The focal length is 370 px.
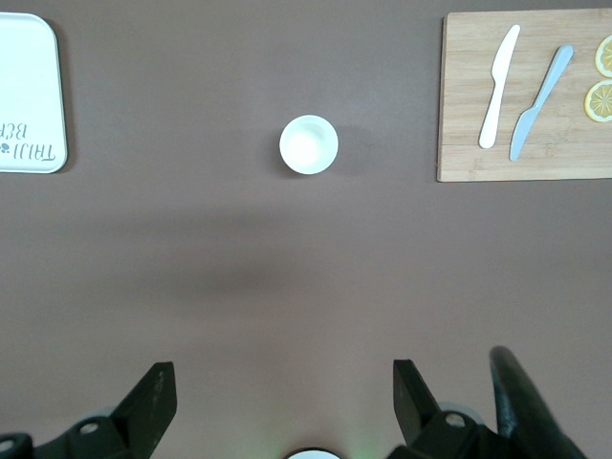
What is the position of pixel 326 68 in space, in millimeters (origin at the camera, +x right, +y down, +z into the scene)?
(27, -241, 545)

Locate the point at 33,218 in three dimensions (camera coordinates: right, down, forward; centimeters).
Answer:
(-43.4, -2.0, 57.9)

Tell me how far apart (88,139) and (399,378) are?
0.593m

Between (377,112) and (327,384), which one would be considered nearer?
(377,112)

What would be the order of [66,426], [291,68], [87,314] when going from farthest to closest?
[66,426] → [87,314] → [291,68]

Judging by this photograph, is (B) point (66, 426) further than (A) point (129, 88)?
Yes

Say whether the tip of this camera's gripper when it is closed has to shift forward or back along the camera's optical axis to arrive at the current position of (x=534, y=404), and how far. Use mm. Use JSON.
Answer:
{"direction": "back", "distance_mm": 56}

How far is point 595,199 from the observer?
1.918 feet

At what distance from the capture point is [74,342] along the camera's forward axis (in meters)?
0.621

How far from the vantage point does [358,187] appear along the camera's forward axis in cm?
57.9

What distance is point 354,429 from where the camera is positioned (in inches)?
25.96

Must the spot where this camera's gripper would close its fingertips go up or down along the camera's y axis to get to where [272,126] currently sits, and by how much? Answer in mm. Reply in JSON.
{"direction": "up", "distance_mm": 218}

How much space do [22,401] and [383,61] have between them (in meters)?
0.825

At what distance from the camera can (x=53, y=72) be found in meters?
0.536

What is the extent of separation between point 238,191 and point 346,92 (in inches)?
8.76

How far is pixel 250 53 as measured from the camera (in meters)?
0.539

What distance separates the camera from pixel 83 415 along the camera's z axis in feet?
2.123

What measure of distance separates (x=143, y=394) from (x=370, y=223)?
1.627 ft

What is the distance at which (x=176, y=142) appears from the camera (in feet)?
1.841

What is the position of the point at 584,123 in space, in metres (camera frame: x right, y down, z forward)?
(0.415, -0.161, 0.550)

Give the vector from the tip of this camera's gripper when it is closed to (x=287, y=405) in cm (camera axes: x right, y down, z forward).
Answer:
(-2.6, 24.8, 48.4)

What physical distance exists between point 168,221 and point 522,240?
570mm

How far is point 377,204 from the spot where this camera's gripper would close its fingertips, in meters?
0.448

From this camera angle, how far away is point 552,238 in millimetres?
596

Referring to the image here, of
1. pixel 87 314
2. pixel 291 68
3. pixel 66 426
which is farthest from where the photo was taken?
pixel 66 426

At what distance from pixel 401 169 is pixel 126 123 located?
0.424 m
